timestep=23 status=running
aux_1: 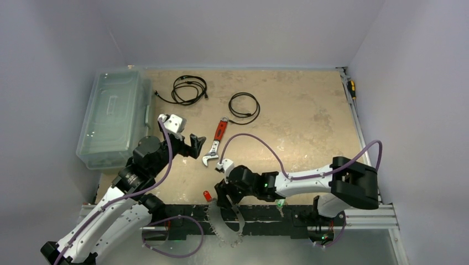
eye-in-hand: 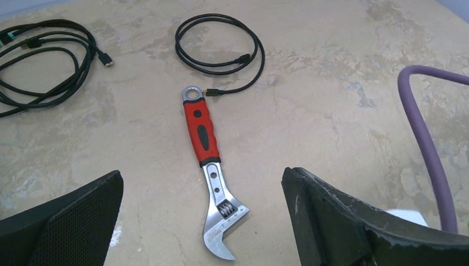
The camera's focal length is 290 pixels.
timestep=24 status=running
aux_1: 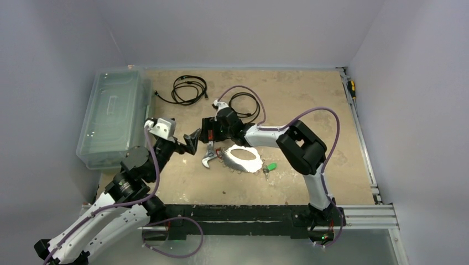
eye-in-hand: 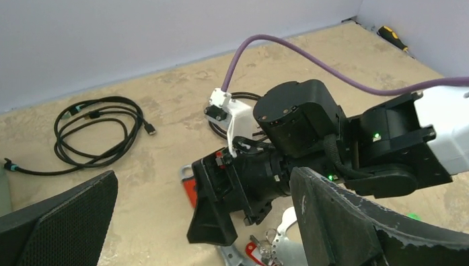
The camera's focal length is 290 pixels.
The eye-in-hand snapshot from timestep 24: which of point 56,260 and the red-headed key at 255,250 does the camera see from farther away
The red-headed key at 255,250
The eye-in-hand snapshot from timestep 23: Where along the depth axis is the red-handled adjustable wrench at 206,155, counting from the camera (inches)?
About 15.4 in
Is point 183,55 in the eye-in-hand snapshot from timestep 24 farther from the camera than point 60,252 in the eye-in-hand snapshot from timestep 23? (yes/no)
Yes
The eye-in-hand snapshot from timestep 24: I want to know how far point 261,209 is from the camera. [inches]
About 13.7 in
